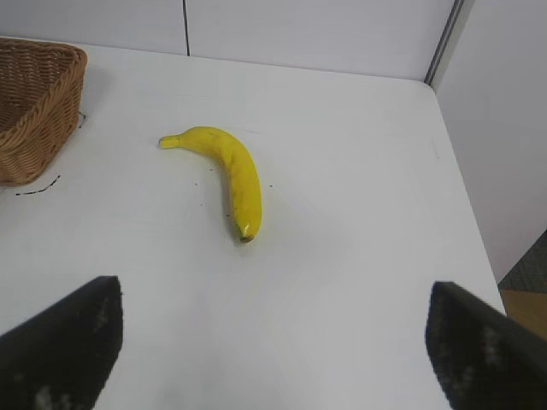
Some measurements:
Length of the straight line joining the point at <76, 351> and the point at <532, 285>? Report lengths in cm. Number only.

138.5

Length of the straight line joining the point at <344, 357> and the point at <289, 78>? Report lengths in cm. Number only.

43.4

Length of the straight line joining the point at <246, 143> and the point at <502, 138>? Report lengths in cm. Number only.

39.8

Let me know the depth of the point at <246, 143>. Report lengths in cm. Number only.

54.9

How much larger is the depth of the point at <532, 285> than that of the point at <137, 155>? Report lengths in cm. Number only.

71.5

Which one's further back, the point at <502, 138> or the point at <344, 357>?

point at <502, 138>

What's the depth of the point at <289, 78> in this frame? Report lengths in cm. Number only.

66.2

